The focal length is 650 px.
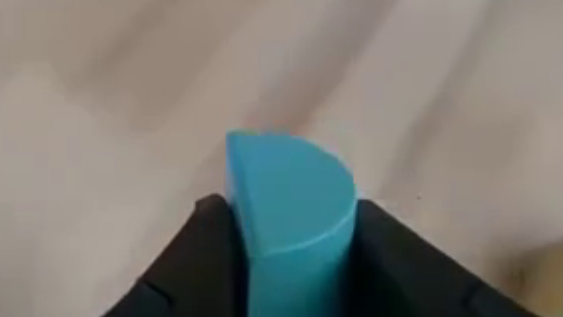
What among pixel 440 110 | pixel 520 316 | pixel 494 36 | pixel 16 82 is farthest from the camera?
pixel 494 36

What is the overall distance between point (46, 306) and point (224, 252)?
122 mm

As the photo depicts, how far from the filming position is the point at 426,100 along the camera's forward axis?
29.4 cm

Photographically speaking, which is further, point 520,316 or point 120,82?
point 120,82

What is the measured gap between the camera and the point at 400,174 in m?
0.27

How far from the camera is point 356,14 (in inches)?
11.24

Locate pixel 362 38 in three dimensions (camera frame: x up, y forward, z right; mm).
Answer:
(53, 283, 35)

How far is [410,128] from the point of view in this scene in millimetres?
284

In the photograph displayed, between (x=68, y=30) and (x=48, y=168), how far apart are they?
48mm

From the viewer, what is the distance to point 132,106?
21.6 cm

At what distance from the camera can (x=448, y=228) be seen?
0.920ft

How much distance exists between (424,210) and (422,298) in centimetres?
20.7

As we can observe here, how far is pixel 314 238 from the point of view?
8.9 centimetres

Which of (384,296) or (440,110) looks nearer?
(384,296)

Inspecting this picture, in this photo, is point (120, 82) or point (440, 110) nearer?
point (120, 82)

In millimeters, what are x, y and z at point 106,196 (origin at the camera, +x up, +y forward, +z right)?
(-12, 204, -56)

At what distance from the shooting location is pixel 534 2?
0.36 metres

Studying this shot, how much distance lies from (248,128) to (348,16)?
0.08 m

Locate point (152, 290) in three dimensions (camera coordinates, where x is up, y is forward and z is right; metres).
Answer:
(-0.015, 0.074, -0.015)

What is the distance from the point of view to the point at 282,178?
99 mm

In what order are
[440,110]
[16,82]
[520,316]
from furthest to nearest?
1. [440,110]
2. [16,82]
3. [520,316]

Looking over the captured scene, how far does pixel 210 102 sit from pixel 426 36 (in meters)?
0.12

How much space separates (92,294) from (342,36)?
5.91 inches
